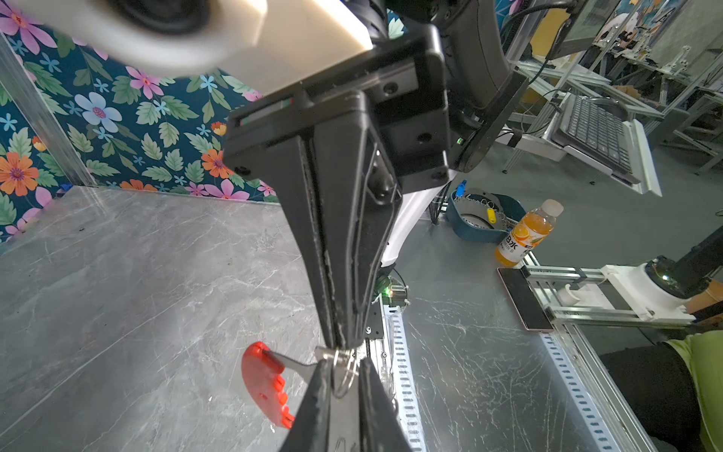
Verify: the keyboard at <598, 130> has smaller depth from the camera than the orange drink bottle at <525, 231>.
yes

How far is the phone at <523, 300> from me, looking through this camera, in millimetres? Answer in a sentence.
The distance from the camera to the phone at <523, 300> is 648 millimetres.

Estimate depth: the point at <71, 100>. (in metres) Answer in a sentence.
The distance from the camera to the point at <71, 100> is 0.58 metres.

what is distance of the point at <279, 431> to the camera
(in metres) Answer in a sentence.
Seen from the camera, the point at <279, 431> lies at a depth of 0.41 metres.

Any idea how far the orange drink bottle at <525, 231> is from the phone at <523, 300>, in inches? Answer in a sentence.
A straight line from the orange drink bottle at <525, 231> to the phone at <523, 300> would be 6 inches long.

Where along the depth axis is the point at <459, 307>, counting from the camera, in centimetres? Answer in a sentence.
In this image, the depth of the point at <459, 307> is roughly 61 centimetres.

